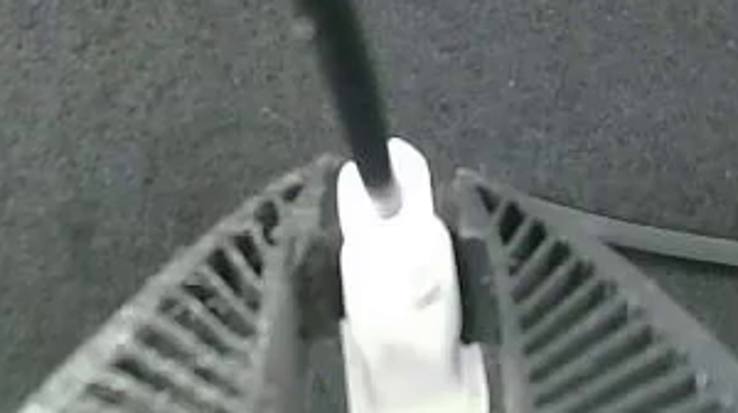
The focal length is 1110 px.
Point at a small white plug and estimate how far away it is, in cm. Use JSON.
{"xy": [402, 342], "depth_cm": 12.0}
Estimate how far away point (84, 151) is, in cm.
21.9
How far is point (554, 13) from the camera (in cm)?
23.0
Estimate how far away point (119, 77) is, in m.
0.23
